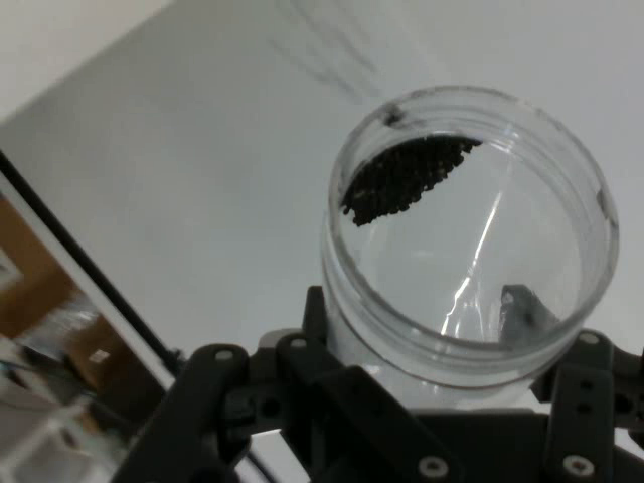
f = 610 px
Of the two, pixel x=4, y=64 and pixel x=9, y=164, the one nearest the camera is pixel x=4, y=64.
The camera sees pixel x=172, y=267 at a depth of 103.1 centimetres.
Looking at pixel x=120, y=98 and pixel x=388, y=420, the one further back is pixel x=120, y=98.
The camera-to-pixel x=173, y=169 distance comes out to 98.4 centimetres.
